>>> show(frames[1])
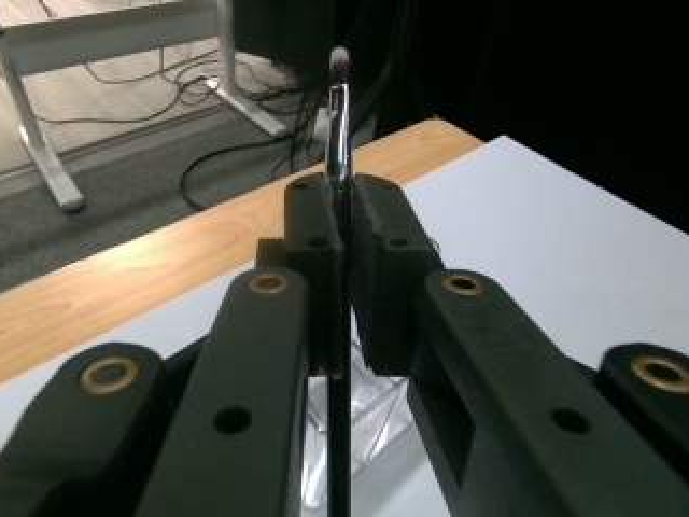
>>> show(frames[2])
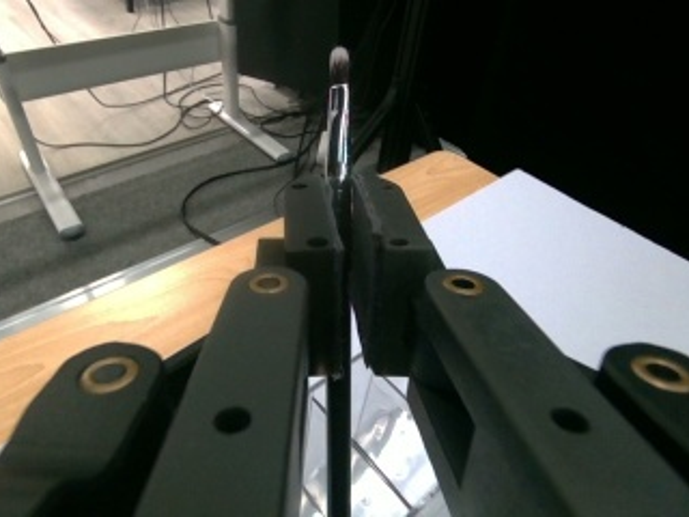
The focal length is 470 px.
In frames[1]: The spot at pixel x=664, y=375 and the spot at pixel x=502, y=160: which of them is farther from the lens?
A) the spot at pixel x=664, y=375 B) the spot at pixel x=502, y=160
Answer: B)
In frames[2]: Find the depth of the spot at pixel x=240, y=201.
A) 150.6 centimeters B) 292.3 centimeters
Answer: A)
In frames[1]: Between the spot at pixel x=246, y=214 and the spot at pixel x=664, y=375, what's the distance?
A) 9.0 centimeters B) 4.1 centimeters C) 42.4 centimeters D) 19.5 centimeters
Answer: C)
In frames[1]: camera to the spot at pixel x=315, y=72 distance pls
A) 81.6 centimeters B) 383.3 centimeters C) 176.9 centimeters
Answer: C)
